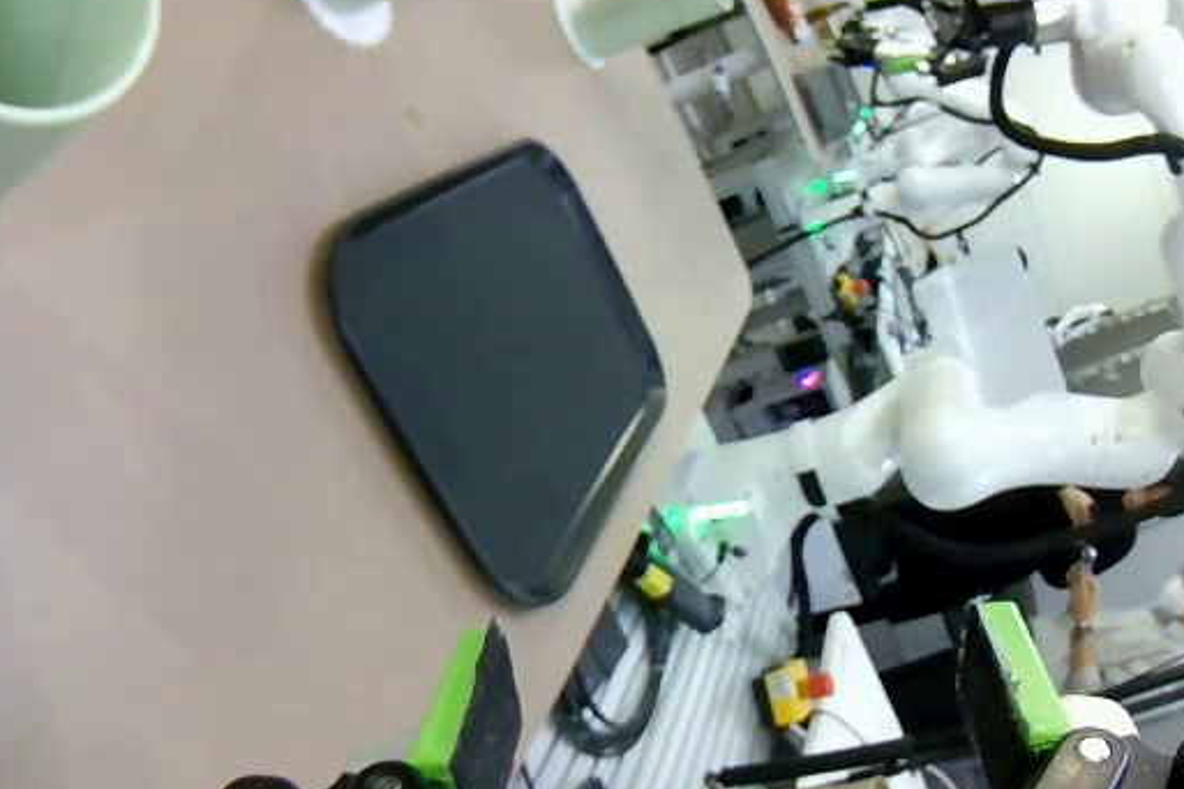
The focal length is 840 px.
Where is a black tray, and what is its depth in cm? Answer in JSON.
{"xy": [497, 340], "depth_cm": 56.3}
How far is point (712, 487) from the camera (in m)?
1.049
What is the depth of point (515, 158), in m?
0.653
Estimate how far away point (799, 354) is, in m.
2.494
